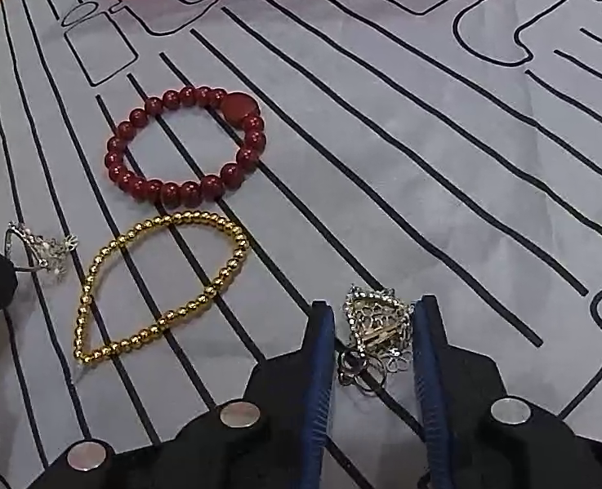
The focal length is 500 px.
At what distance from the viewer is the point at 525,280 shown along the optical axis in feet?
0.404

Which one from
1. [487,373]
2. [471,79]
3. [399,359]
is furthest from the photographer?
[471,79]

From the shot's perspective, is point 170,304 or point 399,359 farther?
point 170,304

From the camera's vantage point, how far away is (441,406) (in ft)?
0.271

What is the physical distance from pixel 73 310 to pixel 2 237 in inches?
2.48

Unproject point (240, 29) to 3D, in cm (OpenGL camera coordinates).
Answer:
(-3.0, 9.6, -21.4)

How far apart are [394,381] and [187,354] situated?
58 millimetres

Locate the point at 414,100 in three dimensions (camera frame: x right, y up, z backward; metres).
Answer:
(0.039, 0.050, -0.166)

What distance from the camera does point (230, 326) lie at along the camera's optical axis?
0.140 metres

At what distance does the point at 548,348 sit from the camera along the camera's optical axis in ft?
0.368

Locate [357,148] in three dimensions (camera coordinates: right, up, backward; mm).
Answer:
(18, 31, -161)

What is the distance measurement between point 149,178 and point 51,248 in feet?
0.156

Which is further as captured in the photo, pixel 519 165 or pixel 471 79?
pixel 471 79

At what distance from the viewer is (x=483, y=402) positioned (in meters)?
0.082

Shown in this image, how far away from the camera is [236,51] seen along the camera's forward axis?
20.6cm

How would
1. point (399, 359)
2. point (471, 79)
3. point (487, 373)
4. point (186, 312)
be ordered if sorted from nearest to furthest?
point (487, 373) → point (399, 359) → point (186, 312) → point (471, 79)

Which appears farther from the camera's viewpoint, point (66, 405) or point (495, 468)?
point (66, 405)

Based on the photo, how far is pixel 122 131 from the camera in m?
0.193

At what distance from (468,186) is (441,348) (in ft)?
0.205

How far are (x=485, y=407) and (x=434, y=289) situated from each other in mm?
52

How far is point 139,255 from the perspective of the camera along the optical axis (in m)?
0.162

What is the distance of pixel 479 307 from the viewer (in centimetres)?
12.3

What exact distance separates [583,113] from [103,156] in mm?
182
